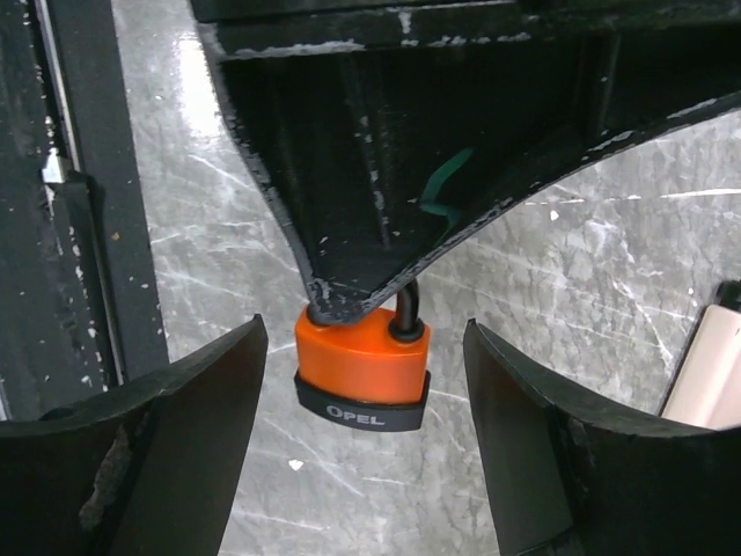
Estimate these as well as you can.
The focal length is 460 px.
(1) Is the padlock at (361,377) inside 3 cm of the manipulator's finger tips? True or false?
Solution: True.
